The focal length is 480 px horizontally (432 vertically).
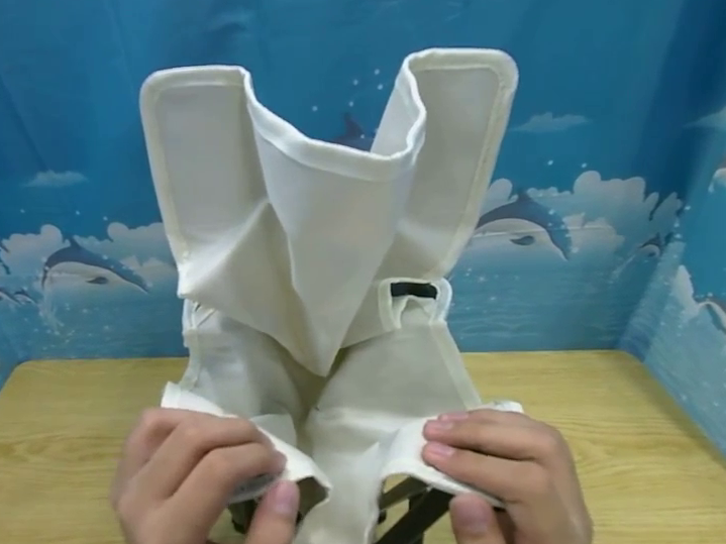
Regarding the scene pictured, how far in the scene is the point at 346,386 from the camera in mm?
370

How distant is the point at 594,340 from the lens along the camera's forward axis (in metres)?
0.864

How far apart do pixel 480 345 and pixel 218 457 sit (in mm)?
670

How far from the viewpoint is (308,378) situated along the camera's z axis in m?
0.409

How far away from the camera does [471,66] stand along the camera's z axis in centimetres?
26.9

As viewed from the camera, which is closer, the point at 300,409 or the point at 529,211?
the point at 300,409

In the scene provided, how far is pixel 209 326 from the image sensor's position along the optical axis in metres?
0.321

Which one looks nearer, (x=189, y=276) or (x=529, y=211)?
(x=189, y=276)

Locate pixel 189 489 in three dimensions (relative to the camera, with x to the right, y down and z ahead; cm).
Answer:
(-7.2, 10.2, 18.5)

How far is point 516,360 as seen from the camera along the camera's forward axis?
80.5cm

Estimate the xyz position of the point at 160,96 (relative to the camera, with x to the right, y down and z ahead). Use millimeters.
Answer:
(-108, -105, 250)

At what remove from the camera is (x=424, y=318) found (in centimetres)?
34.0

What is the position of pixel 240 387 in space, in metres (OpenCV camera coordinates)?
(-0.089, 0.094, 0.336)

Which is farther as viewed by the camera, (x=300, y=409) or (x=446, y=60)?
(x=300, y=409)

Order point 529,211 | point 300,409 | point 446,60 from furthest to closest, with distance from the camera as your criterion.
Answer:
point 529,211 > point 300,409 > point 446,60

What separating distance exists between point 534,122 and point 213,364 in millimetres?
473

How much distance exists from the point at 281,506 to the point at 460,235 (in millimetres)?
209

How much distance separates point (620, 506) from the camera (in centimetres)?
59.6

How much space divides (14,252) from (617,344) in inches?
37.68

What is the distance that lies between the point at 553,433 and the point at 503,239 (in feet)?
1.619

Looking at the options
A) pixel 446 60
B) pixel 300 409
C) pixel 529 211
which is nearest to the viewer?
pixel 446 60

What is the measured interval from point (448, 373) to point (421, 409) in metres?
0.041

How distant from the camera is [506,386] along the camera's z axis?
75.6 centimetres
